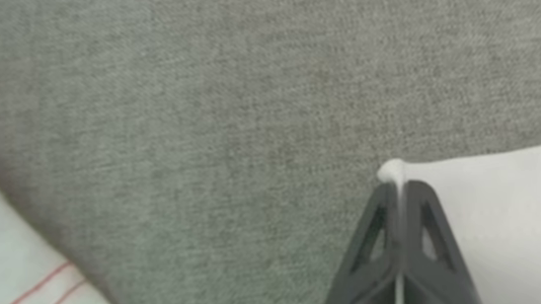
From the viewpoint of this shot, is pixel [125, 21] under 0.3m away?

Yes

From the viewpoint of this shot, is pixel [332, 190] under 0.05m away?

No

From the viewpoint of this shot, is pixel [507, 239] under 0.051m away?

No

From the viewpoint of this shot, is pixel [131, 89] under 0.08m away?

No

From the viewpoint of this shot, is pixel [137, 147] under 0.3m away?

Yes

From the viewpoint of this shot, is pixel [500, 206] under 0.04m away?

No

